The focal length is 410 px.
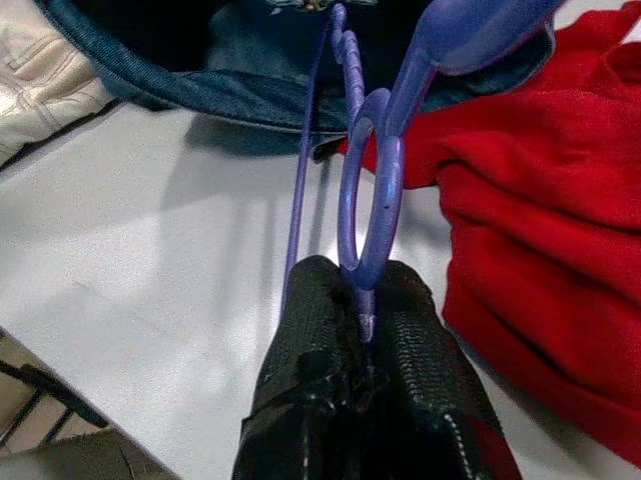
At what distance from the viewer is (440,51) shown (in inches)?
2.24

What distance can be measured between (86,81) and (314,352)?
42.7 cm

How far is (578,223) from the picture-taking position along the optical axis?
0.136 m

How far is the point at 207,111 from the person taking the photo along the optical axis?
21.4cm

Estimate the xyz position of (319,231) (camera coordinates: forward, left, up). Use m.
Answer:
(0.197, 0.001, 0.003)

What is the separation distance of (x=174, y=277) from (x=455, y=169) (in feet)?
0.473

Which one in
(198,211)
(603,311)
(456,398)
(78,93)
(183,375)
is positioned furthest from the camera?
(78,93)

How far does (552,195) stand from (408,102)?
105 mm

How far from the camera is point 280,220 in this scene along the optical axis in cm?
20.5

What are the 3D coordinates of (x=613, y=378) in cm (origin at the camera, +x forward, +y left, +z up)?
(10.8, -7.8, -3.8)

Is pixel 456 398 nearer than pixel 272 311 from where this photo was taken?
Yes

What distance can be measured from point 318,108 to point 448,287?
13.1 centimetres

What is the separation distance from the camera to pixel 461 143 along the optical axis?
0.582 ft

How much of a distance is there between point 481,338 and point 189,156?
209mm

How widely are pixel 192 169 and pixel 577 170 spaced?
20.6 cm

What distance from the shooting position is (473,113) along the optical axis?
191 millimetres

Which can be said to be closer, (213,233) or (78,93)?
(213,233)

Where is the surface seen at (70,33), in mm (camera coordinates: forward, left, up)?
(184, 115, 93)

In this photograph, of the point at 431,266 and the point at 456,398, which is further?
the point at 431,266

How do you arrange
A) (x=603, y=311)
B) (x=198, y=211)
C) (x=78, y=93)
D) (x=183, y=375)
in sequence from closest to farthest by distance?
1. (x=603, y=311)
2. (x=183, y=375)
3. (x=198, y=211)
4. (x=78, y=93)

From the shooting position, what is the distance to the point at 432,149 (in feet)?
0.633

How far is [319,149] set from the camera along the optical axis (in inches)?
9.08

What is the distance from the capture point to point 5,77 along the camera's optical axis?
0.419 metres
